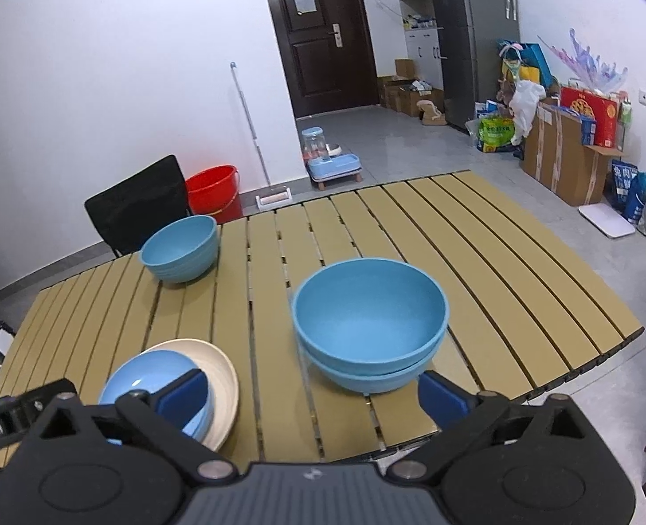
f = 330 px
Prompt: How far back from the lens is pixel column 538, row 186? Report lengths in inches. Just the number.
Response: 64.5

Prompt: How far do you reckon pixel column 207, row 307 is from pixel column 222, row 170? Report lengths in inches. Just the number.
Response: 56.3

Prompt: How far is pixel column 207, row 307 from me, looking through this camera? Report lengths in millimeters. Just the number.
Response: 481

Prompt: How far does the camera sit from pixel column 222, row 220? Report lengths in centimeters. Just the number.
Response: 164.0

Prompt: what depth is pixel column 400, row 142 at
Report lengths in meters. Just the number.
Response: 2.472

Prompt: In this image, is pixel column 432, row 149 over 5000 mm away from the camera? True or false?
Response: False

